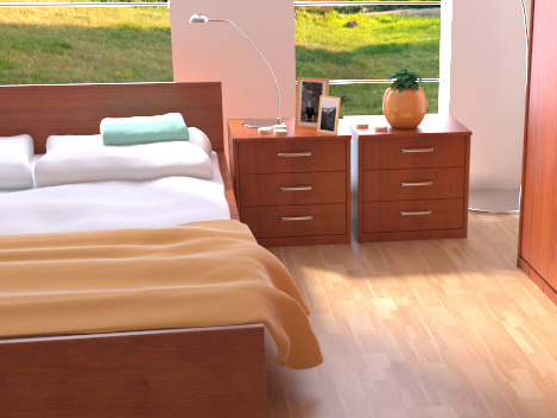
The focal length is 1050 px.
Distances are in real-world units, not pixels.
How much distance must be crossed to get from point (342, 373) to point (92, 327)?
764mm

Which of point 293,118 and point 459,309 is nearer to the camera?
point 459,309

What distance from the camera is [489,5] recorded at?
457 cm

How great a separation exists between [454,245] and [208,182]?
0.98 metres

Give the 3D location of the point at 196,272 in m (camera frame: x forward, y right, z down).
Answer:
(2.77, -0.21, 0.17)

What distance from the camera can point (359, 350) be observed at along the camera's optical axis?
3.07 m

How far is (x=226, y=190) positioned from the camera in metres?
3.77

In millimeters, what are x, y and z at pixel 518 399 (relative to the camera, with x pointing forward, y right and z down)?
(2724, 635, 505)

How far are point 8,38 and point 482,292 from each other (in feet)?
12.8

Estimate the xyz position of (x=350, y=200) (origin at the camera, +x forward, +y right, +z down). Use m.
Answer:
(4.03, 0.28, -0.03)

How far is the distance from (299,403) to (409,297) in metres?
0.85

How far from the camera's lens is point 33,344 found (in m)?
2.45

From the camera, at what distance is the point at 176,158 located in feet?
12.5

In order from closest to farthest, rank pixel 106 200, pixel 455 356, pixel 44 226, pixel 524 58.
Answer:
pixel 455 356
pixel 44 226
pixel 106 200
pixel 524 58

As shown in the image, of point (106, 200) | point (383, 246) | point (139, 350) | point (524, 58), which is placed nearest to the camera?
point (139, 350)

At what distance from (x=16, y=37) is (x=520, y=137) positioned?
10.5ft

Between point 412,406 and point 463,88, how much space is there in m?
2.27

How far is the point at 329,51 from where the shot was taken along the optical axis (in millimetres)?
6559

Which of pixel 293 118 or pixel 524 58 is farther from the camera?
pixel 524 58

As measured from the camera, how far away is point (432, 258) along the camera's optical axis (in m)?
3.88

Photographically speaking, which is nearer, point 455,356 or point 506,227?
point 455,356

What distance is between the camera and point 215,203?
11.4 feet

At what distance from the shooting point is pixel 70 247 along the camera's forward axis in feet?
9.77
